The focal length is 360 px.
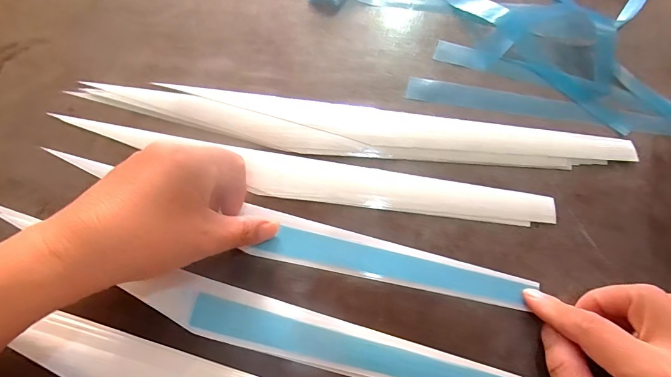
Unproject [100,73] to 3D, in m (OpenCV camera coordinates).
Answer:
(-0.211, -0.103, 0.327)

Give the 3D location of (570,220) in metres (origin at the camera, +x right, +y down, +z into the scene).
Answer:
(0.167, 0.022, 0.258)

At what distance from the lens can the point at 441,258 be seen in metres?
0.248

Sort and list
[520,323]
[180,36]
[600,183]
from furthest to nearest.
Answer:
1. [180,36]
2. [600,183]
3. [520,323]

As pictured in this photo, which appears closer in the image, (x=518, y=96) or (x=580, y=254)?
(x=580, y=254)

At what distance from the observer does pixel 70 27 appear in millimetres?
343

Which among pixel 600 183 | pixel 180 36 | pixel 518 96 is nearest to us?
pixel 600 183

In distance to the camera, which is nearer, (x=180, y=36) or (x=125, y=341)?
(x=125, y=341)

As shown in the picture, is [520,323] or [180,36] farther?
[180,36]

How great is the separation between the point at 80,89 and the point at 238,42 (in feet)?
0.466

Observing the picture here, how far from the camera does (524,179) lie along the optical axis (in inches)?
10.63

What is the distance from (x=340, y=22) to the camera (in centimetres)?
33.8

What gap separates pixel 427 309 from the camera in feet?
0.801

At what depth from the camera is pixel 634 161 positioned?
272mm

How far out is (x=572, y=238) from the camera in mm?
253

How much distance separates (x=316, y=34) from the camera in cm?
33.3

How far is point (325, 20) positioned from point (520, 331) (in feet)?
0.984

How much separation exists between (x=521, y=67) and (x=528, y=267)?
171mm

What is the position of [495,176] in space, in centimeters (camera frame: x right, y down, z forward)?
(11.9, -0.9, 27.1)

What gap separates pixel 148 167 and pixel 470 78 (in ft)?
0.839

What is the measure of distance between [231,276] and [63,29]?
299 millimetres

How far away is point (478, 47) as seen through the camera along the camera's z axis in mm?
319

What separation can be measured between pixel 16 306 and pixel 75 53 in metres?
0.259
